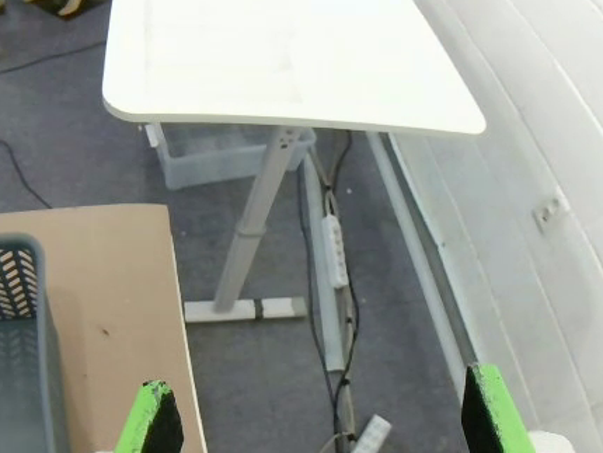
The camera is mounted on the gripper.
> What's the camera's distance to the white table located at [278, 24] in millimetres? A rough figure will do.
798
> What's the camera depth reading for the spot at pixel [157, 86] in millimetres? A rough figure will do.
643
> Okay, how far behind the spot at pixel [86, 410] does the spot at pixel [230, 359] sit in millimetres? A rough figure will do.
1012
